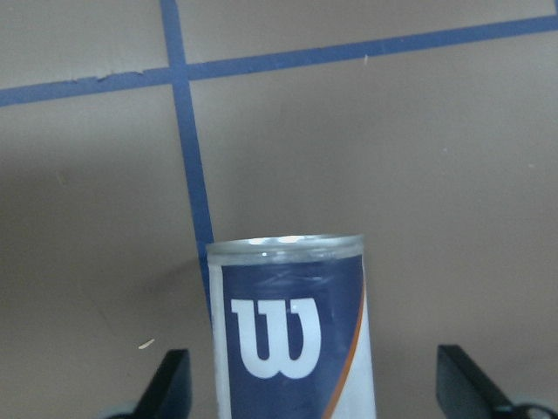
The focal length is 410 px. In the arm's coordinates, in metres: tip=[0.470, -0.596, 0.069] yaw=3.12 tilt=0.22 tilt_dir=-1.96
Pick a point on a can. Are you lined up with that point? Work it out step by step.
Can: pixel (316, 297)
Where the gripper would land: (297, 331)
Gap right in the image ≈ 0.011 m
Gap up in the image ≈ 0.017 m
Image right, in the arm's axes = (cos(yaw), sin(yaw)) = (cos(3.12), sin(3.12)) = (-1.000, 0.022)
Image up, in the arm's axes = (-sin(yaw), cos(yaw)) = (-0.022, -1.000)
Move = gap right × image right + gap up × image up = 0.011 × (-1.000, 0.022) + 0.017 × (-0.022, -1.000) = (-0.011, -0.017) m
New position = tip + move = (0.470, -0.596) + (-0.011, -0.017) = (0.459, -0.613) m
Distance to move = √((-0.011)² + (-0.017)²) = 0.02025 m
Lined up (within 0.02 m)? 0.02025 ≥ 0.02, so no
